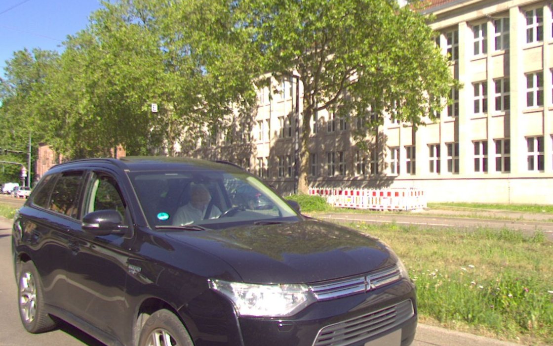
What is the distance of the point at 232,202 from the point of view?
4.93m

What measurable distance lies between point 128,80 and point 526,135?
2523 cm

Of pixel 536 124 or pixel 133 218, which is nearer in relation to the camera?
pixel 133 218

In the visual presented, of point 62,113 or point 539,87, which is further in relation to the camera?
point 62,113

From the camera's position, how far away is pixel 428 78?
22640 mm

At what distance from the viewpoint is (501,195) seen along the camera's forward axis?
90.4 ft

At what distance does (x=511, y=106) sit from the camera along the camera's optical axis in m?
27.2

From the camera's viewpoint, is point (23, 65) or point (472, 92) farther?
point (23, 65)

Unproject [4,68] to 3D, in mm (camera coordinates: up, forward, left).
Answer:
(13240, 66357, 35478)

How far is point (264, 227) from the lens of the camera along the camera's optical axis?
454cm

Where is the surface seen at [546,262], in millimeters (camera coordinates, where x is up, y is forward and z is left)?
(-1427, 7907, -4450)

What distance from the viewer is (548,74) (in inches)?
1023

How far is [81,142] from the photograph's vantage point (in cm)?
5942

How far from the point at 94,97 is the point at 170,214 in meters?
36.1

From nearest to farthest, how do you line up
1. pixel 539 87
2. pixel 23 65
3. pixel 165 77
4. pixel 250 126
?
pixel 539 87 < pixel 165 77 < pixel 250 126 < pixel 23 65

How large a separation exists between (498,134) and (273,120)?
22.0 m

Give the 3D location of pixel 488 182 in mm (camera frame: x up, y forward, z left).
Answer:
(-548, 28161, -12370)

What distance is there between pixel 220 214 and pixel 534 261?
5.95 metres

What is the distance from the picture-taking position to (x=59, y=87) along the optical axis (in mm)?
52177

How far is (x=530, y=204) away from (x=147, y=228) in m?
26.0

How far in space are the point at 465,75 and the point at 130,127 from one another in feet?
97.5

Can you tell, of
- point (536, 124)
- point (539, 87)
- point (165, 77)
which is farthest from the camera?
point (165, 77)

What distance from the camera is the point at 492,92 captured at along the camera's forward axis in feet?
93.8
